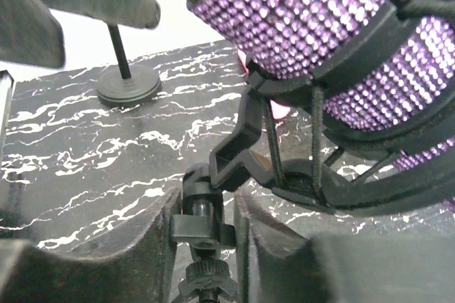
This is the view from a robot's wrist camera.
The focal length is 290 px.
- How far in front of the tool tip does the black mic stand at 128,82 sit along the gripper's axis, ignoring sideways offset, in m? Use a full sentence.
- The forward distance from the fingertips along the gripper's pointing direction to the black mic stand at 128,82 is 0.341 m.
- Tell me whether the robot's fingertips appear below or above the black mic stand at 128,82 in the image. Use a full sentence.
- The robot's fingertips appear below the black mic stand at 128,82 in the image.
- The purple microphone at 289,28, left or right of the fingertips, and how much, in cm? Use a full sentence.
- The lateral shift required before the jaws line up with the purple microphone at 289,28 is 2.6 cm to the right.
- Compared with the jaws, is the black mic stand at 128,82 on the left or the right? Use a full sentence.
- With the gripper as reference, the black mic stand at 128,82 sits to the left.
